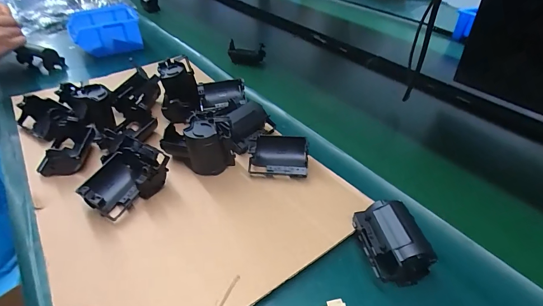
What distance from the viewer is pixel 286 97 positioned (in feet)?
2.47

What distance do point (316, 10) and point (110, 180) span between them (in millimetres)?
945

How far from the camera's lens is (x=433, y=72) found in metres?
0.78

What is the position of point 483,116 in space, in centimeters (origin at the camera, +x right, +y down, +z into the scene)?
(35.5, -6.1, 52.8)

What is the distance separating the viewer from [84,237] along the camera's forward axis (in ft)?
1.04

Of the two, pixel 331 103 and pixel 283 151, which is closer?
pixel 283 151

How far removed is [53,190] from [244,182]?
223 millimetres

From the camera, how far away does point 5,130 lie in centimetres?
46.5

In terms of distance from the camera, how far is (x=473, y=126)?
20.97 inches

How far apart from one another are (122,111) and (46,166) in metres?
0.13

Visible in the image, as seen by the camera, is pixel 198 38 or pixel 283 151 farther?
pixel 198 38

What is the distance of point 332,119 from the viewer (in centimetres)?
71.2

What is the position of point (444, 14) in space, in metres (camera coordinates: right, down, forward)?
(0.644, -0.515, 1.173)

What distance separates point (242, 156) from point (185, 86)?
5.83 inches

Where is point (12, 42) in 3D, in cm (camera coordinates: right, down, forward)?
(-44.7, -19.1, 54.5)

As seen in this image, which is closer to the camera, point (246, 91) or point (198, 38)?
point (246, 91)

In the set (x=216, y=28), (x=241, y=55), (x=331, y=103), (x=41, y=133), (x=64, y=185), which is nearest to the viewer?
(x=64, y=185)

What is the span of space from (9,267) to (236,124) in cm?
61.7

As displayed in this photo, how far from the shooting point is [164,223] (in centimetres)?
33.2

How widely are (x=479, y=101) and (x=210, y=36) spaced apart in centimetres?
89.7

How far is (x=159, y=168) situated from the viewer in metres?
0.35

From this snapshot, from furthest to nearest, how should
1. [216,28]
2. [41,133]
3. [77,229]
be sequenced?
1. [216,28]
2. [41,133]
3. [77,229]

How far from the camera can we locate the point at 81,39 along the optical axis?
0.68 meters
